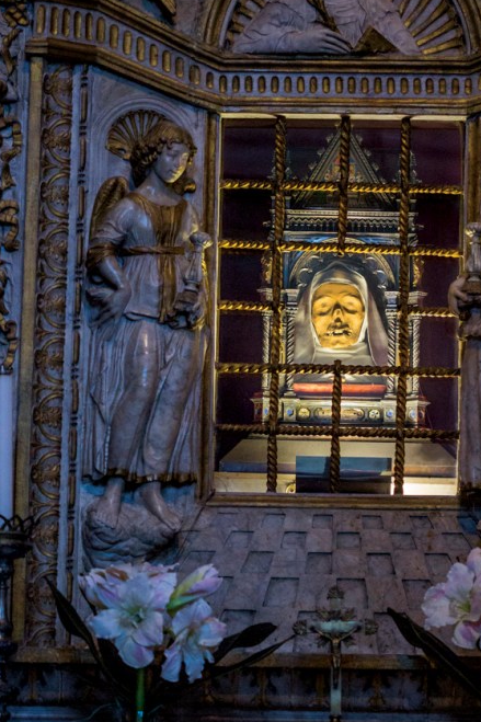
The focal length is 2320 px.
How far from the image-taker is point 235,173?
9.61 meters

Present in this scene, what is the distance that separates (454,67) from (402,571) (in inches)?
82.5

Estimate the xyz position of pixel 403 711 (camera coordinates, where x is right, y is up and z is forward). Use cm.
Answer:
(61, -130, 864)

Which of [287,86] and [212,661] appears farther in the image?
[287,86]

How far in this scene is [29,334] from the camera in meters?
8.93

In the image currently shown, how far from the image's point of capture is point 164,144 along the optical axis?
359 inches

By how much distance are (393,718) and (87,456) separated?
1.56m

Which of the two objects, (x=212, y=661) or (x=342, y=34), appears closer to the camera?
(x=212, y=661)

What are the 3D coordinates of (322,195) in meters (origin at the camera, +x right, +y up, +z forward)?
(0.34, 0.69, 9.61)

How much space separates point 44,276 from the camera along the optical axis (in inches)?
355

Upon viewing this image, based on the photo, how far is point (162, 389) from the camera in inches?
355

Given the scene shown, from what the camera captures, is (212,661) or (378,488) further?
(378,488)

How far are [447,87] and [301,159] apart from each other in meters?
0.68

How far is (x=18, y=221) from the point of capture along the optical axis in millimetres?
8969

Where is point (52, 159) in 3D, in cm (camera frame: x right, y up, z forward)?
(-74, 79, 906)

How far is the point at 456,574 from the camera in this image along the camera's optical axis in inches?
310

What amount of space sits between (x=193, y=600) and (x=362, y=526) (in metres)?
1.50

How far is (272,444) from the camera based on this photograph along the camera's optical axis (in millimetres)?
9469

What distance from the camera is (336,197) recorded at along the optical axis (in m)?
9.60

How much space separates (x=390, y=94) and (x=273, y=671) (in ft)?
8.06

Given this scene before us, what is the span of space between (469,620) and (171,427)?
168 cm
